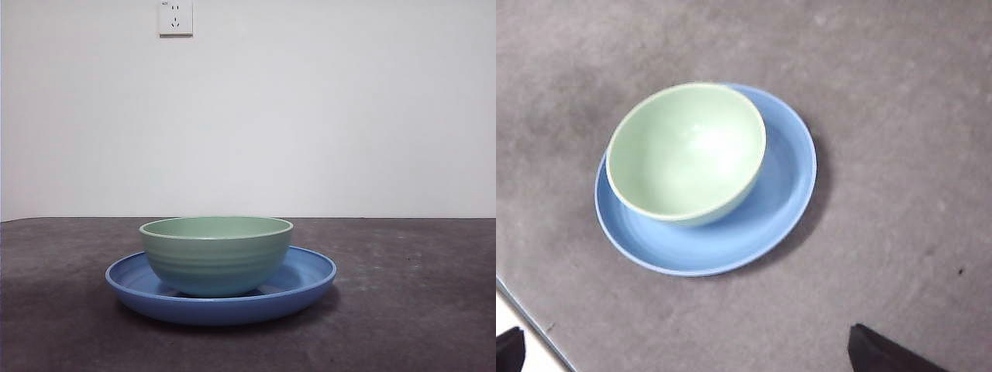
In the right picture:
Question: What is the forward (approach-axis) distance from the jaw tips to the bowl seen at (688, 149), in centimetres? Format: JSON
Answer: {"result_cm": 31.2}

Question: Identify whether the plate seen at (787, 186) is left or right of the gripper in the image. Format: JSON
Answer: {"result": "right"}

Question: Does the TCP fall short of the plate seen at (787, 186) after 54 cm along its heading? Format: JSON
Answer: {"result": false}

